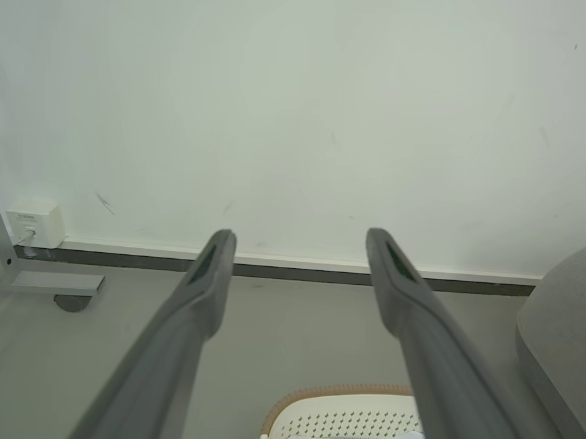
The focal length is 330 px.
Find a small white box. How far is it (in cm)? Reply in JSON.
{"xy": [35, 213], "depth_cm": 66.5}
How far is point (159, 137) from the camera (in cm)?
63.5
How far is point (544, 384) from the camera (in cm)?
56.3
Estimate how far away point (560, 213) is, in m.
0.75
